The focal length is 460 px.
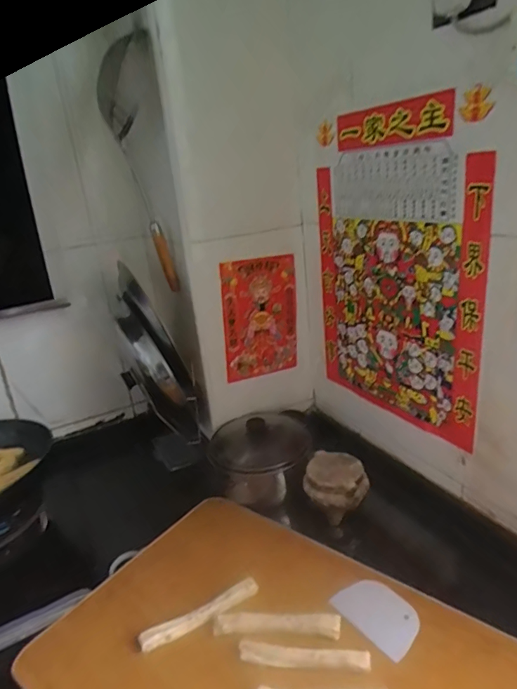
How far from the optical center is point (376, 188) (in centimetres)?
73.4

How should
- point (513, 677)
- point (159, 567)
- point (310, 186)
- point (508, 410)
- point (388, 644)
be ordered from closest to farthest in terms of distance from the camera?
point (513, 677) < point (388, 644) < point (508, 410) < point (159, 567) < point (310, 186)

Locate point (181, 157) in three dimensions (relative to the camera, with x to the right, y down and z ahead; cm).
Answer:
(-13.3, -32.5, 79.6)

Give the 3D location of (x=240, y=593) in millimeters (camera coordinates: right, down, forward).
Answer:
(-26, 355, 655)

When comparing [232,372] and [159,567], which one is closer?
[159,567]

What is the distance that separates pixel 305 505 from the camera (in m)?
0.856

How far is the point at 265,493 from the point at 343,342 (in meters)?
0.332

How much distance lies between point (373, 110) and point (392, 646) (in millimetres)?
752

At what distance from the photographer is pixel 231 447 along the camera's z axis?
3.218 ft

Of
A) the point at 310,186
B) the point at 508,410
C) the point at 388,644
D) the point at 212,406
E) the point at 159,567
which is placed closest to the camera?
the point at 388,644

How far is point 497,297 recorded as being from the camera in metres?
0.593

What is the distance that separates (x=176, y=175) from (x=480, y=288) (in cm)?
52.1

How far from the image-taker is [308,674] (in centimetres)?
54.9

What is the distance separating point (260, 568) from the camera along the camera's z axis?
2.405ft

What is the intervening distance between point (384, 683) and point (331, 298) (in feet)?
2.035

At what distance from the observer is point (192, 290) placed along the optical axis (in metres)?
0.881

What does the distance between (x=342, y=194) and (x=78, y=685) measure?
32.32 inches

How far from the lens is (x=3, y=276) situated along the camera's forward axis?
778mm

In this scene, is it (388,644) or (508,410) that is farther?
(508,410)

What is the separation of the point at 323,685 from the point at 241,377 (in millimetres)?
557

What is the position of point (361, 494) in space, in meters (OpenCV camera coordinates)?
(0.174, 0.255, 0.778)

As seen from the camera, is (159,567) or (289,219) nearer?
(159,567)

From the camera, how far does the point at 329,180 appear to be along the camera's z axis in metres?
0.818
